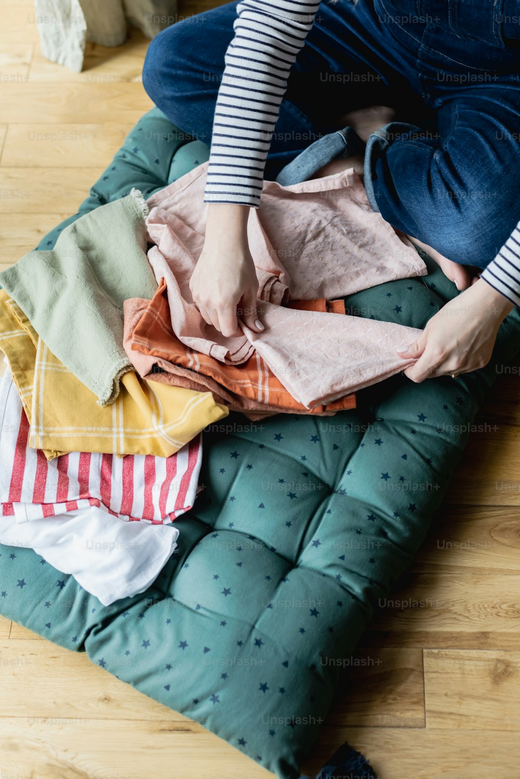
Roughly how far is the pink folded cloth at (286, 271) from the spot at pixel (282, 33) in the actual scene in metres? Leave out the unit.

0.27

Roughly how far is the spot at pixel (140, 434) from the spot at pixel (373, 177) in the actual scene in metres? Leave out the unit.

0.44

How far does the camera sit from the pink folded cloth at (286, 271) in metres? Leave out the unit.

1.28

